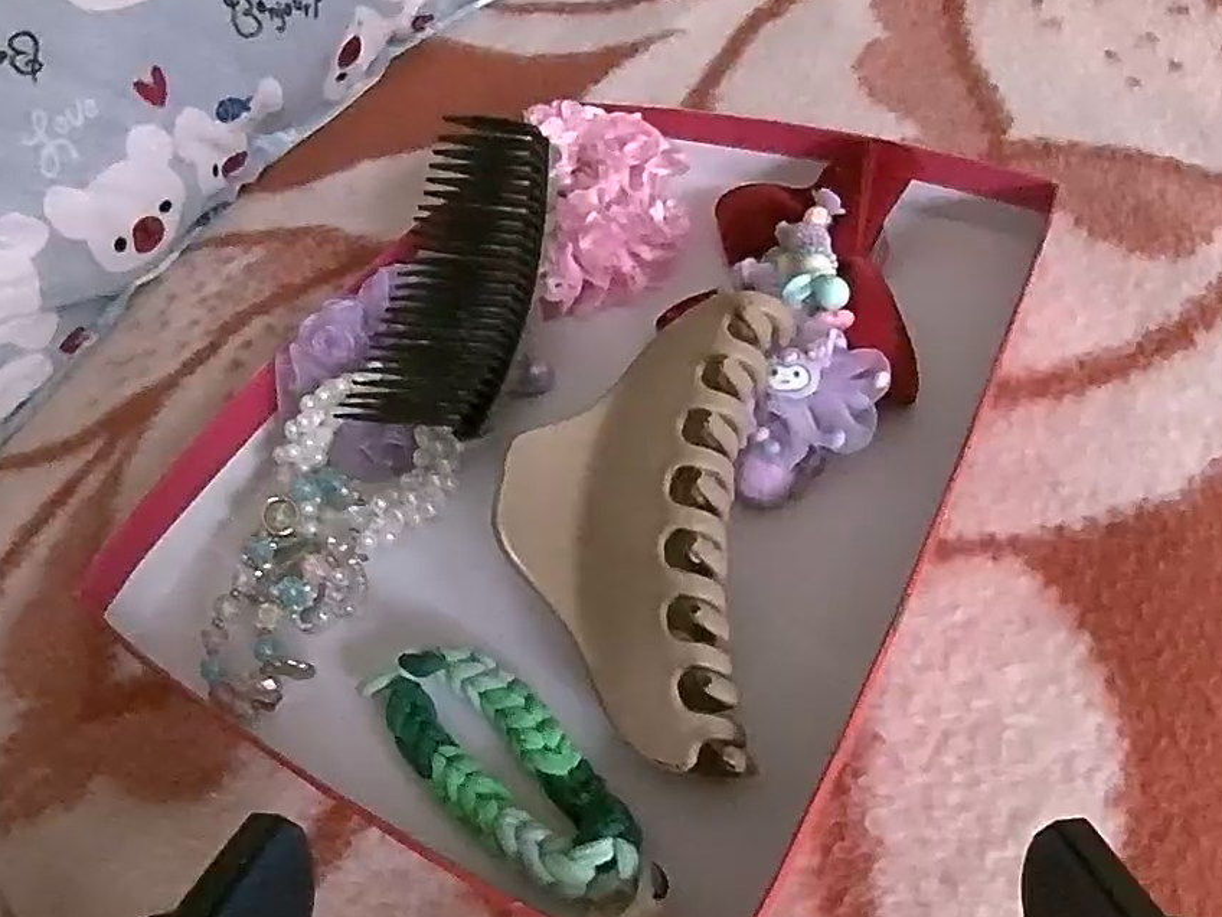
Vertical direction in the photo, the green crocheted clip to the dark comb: up.
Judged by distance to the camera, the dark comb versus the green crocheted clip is farther.
